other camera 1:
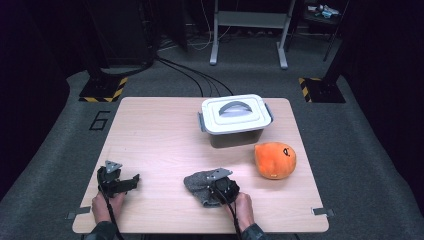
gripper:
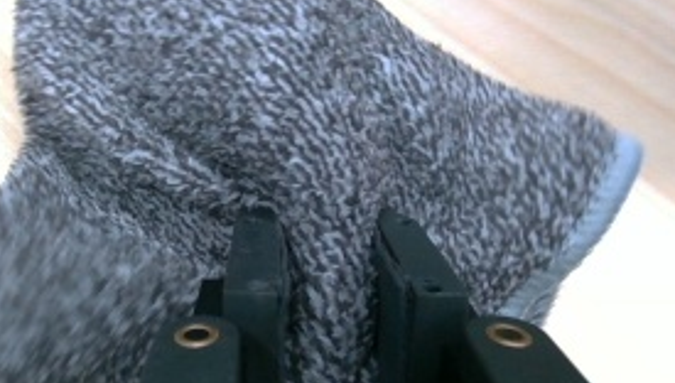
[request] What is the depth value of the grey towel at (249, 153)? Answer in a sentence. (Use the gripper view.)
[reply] Measured from the camera, the grey towel at (249, 153) is 99 millimeters away.
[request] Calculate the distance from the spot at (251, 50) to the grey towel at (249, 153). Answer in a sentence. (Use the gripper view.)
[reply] Taking depth into account, the spot at (251, 50) and the grey towel at (249, 153) are 24 millimeters apart.
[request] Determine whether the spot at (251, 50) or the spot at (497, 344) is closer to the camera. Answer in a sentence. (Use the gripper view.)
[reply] Out of the spot at (251, 50) and the spot at (497, 344), closest to the camera is the spot at (497, 344).
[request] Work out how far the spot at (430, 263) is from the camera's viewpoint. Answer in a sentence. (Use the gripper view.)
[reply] The camera sees the spot at (430, 263) at a depth of 84 millimeters.
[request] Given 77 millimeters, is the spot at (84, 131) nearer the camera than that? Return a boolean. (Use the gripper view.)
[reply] false
